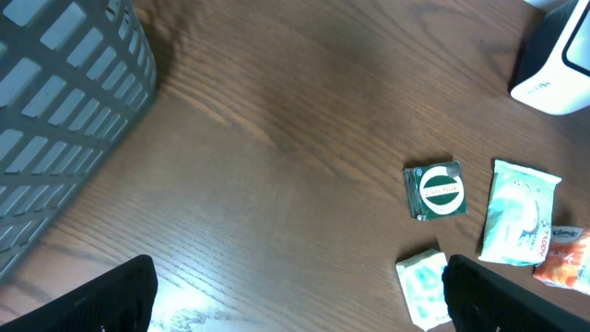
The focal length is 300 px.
pos of the green packet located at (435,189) relative to cam, x right, y down, z forward, in millimeters
[160, 26, 344]
